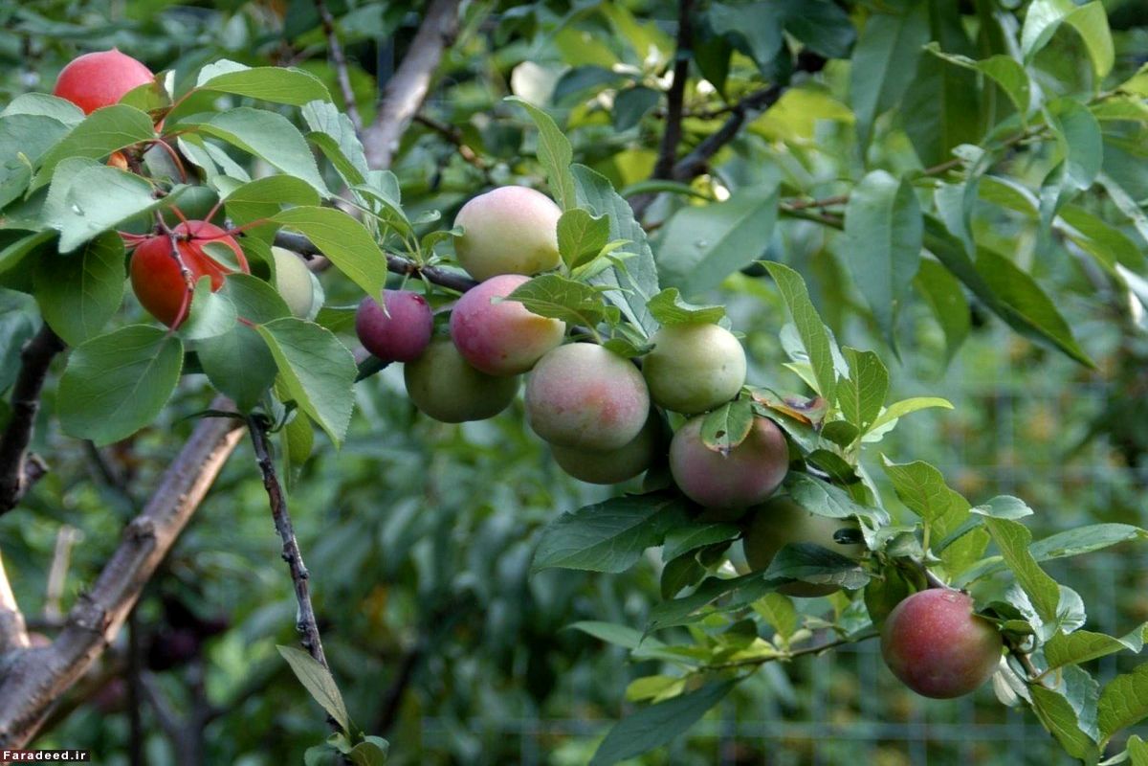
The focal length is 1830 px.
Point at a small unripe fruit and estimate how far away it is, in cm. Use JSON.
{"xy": [585, 397], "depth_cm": 64.6}
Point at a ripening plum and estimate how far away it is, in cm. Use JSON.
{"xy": [939, 644], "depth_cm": 65.6}
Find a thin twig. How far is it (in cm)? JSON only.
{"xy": [288, 540], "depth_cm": 67.4}
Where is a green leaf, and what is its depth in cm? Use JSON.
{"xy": [884, 243], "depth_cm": 91.4}
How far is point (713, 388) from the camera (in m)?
0.659
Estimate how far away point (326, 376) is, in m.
0.631
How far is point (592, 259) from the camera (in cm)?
67.3
